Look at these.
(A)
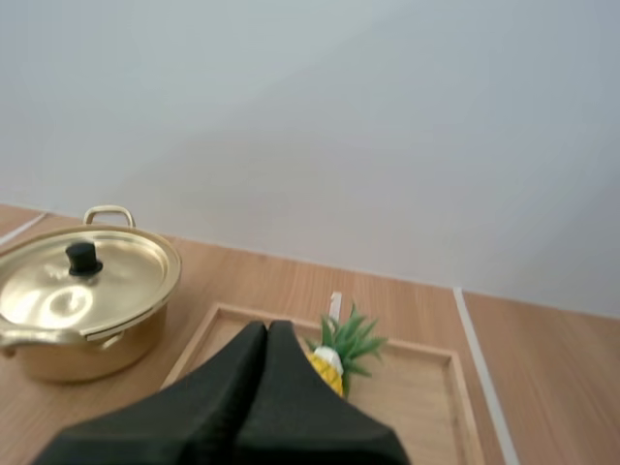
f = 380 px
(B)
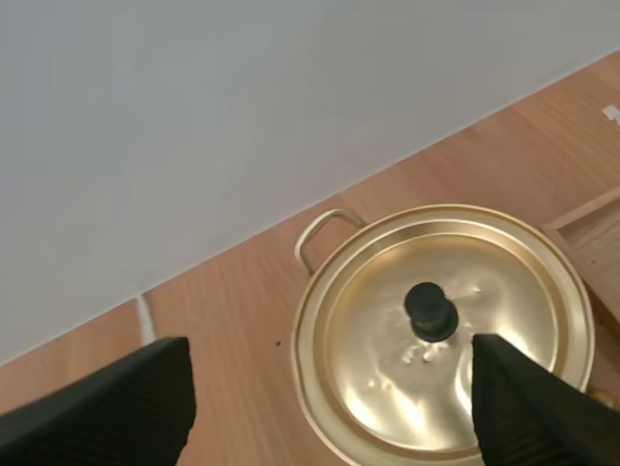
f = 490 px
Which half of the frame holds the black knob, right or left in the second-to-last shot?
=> Left.
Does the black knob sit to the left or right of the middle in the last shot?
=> Right.
